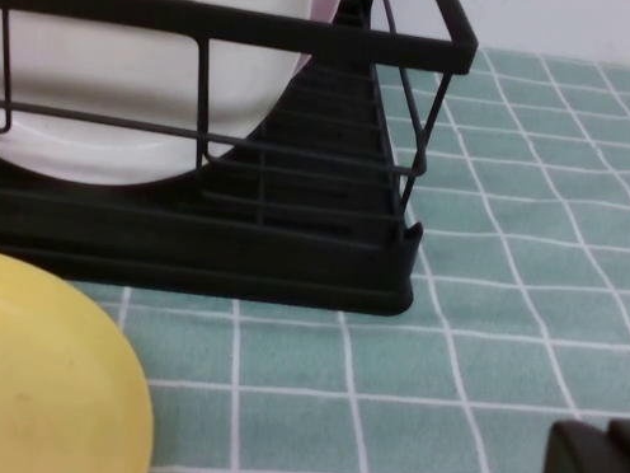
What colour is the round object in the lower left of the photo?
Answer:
yellow
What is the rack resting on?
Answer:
a checked cloth
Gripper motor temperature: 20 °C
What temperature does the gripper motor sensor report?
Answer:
20 °C
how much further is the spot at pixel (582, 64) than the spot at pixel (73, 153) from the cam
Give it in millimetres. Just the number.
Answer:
218
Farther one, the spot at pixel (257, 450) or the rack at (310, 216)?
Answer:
rack at (310, 216)
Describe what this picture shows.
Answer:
A black dish rack holding white dishware stands on a green cloth with white grid lines, with a round yellow object at the lower left and part of a dark object at the lower right corner.
